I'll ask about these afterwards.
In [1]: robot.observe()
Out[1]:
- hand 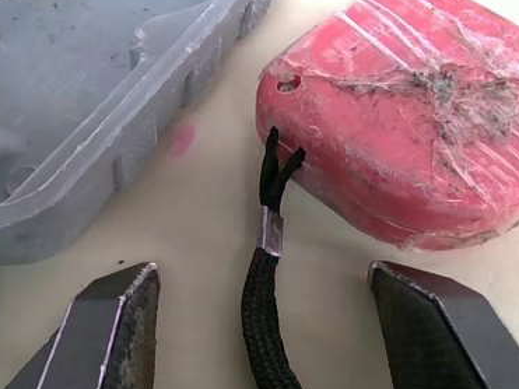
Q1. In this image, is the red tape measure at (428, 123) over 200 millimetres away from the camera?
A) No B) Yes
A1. A)

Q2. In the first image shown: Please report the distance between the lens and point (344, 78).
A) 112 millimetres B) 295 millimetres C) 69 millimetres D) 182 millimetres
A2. A)

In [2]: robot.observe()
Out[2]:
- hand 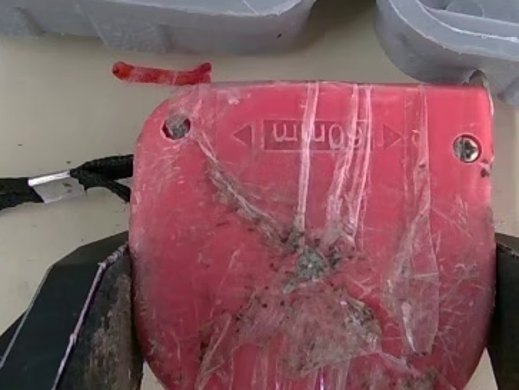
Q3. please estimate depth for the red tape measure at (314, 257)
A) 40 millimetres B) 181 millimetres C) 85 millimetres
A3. C)

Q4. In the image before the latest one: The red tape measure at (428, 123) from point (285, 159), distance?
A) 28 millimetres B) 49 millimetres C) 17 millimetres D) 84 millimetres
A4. A)

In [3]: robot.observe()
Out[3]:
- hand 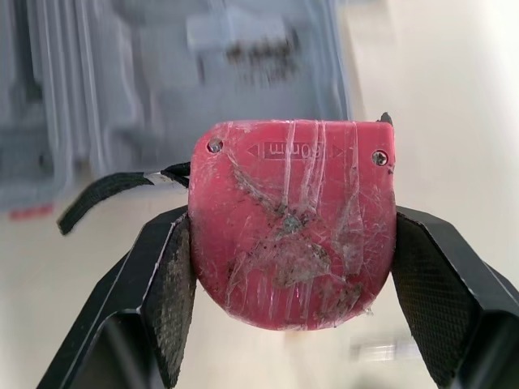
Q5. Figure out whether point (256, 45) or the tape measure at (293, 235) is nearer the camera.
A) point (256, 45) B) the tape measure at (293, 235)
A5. B)

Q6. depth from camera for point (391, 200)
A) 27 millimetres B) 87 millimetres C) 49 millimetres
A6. B)

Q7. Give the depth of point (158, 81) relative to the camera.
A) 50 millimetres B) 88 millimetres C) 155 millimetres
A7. C)

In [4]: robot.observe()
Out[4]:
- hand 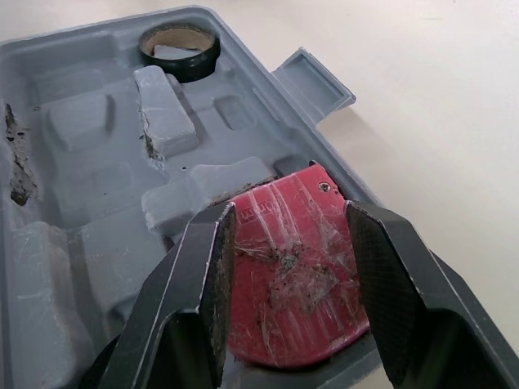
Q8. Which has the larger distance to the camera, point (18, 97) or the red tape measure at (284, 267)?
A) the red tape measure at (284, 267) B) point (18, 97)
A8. B)

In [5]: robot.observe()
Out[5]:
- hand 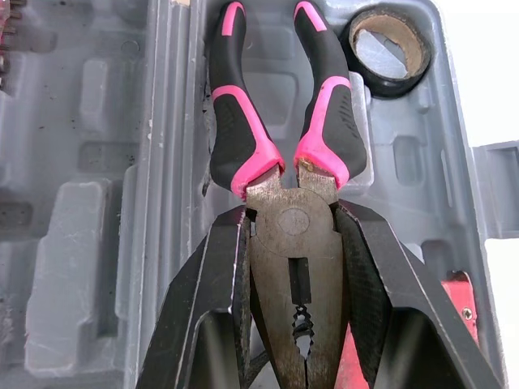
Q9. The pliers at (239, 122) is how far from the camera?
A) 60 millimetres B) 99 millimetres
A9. B)

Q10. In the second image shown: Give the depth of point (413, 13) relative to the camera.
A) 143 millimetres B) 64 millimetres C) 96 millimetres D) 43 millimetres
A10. C)

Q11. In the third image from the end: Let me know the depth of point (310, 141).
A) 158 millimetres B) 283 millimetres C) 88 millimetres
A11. C)

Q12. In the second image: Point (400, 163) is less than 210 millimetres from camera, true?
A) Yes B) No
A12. A)

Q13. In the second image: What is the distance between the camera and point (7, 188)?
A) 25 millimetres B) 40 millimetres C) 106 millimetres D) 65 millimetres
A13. C)

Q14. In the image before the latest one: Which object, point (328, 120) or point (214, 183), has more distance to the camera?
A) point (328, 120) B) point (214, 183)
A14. A)

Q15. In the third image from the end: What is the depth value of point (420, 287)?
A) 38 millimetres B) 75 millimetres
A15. B)

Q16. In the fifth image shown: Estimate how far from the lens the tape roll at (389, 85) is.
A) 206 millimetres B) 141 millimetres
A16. B)

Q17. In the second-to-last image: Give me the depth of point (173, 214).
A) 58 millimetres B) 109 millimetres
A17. B)

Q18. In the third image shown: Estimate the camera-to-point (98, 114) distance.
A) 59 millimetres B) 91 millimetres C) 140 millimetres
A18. C)

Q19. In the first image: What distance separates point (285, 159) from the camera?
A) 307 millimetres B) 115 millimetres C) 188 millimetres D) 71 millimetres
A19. B)

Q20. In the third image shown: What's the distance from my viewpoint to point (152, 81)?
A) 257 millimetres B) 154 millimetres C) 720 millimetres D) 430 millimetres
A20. B)

